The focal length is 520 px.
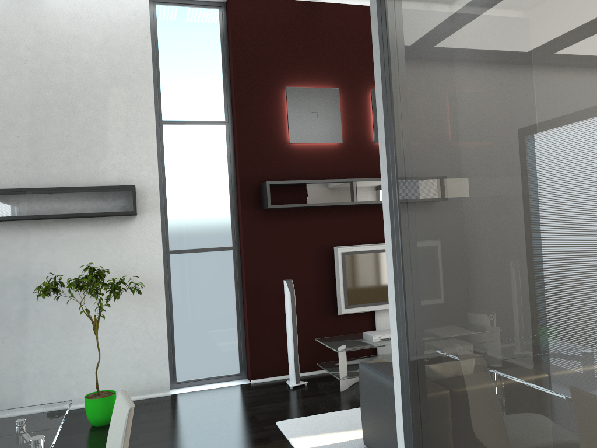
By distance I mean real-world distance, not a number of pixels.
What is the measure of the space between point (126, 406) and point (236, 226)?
3.92 meters

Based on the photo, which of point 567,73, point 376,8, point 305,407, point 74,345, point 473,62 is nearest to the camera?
point 567,73

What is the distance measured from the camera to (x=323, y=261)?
6.24m

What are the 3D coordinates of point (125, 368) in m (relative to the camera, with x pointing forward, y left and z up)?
(5.55, 1.85, -1.55)

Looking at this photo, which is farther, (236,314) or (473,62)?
(236,314)

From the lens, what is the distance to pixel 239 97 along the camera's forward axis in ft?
19.7

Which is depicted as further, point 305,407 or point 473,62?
point 305,407

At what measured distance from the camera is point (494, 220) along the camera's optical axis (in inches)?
49.5

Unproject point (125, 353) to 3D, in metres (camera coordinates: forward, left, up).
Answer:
(5.55, 1.86, -1.39)

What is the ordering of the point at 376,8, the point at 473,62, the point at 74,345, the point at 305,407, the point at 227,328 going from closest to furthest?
the point at 473,62, the point at 376,8, the point at 305,407, the point at 74,345, the point at 227,328

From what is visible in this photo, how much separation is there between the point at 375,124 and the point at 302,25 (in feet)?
4.89

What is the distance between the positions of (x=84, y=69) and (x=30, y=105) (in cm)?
68

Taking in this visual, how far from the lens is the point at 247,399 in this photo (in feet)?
17.5

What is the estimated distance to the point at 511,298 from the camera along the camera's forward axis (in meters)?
1.21

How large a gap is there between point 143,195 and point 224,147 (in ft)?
3.70

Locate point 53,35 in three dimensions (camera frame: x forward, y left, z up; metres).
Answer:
(5.46, 2.58, 1.99)

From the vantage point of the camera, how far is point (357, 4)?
650 cm

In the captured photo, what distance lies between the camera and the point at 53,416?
2.91 meters

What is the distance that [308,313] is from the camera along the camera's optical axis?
6.17 metres

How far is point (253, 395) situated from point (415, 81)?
456 centimetres

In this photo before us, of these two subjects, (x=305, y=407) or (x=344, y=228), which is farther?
(x=344, y=228)

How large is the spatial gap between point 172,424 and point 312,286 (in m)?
2.24

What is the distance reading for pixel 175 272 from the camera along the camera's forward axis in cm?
594
